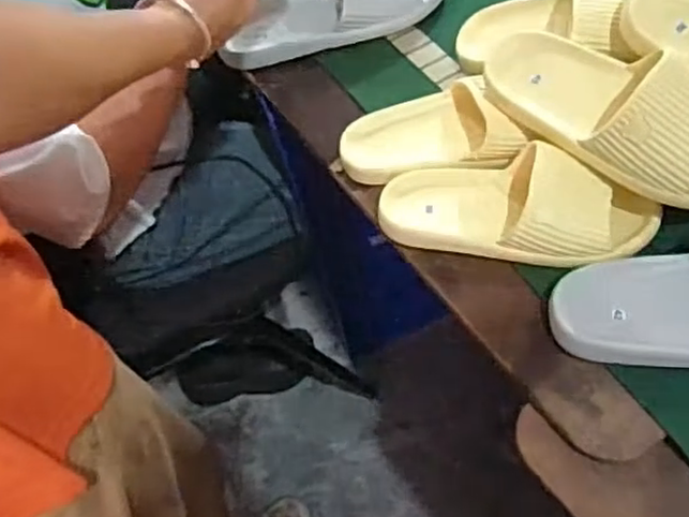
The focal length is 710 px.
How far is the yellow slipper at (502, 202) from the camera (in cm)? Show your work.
Edges: (384, 184), (659, 225)
Actual size across the line of sight ≈ 25.4 cm
Size in pixels = √((659 − 384)² + (225 − 184)²) = 278 px
Depth = focal length × actual size / size in pixels = 710 × 25.4 / 278 = 64.9 cm
